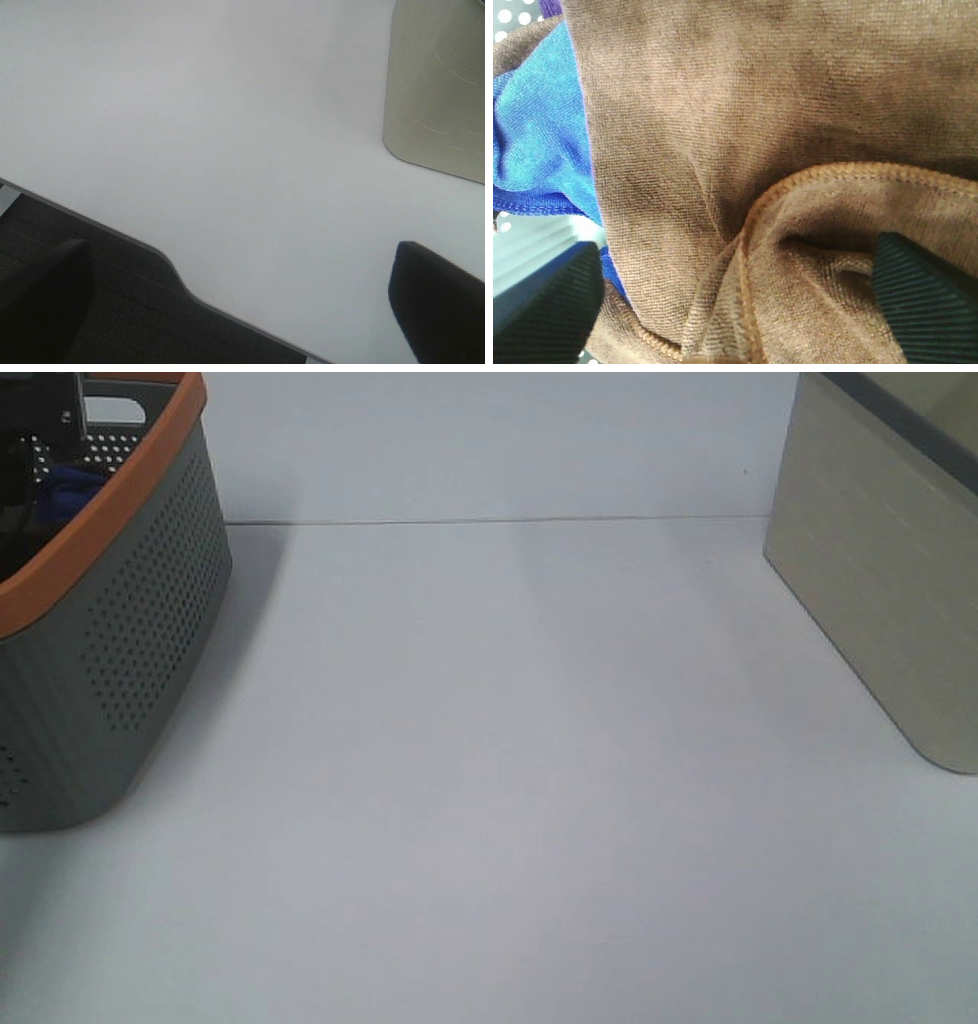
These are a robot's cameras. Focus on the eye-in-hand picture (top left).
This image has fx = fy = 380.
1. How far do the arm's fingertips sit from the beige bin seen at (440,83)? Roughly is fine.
28 cm
